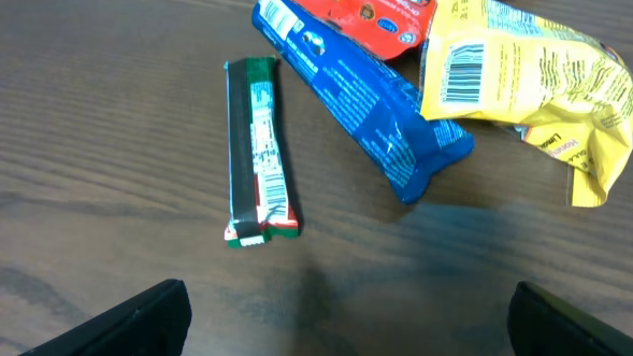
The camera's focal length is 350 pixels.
Would a leftward swipe starting at the blue packet at 412,144, as seen by the camera, head toward the puffed yellow packet at 519,72?

No.

If one person said the puffed yellow packet at 519,72 is left of the blue packet at 412,144 and another said the blue packet at 412,144 is left of the puffed yellow packet at 519,72, which claim would be wrong, the second claim or the first claim?

The first claim.

